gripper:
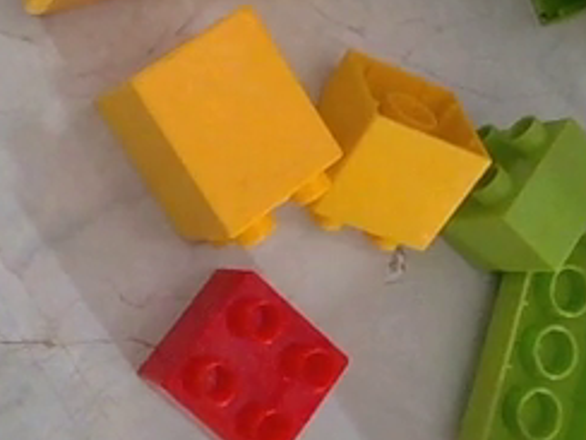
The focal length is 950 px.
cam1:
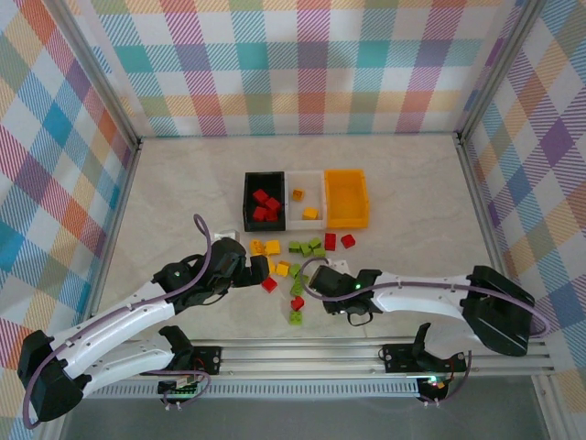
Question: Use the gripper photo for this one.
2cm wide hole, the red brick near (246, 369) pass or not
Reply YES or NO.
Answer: NO

